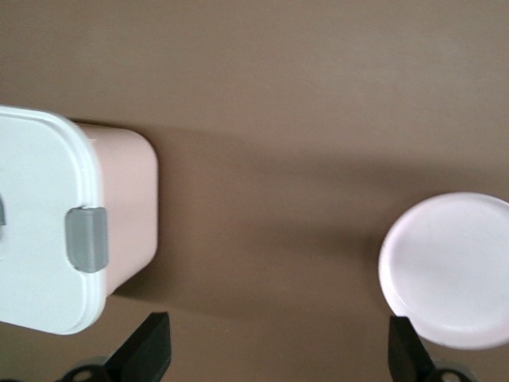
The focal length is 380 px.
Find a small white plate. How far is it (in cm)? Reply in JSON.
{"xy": [466, 266], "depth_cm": 43.2}
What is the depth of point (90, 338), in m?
0.59
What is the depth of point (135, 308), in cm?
56.0
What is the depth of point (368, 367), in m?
0.49
